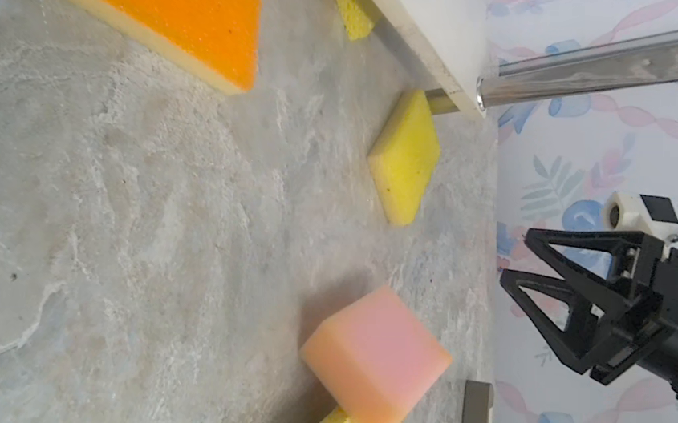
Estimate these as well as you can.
Of the spot at x=85, y=400 and the spot at x=0, y=95, the camera is closer to the spot at x=0, y=95.
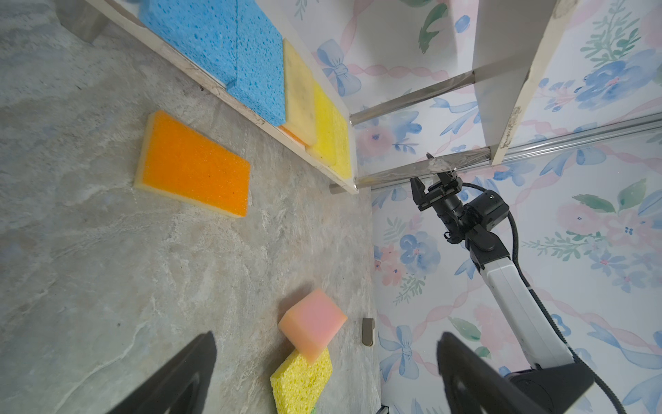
Of the spot at x=481, y=252 and the spot at x=59, y=172, the camera is closer to the spot at x=59, y=172.
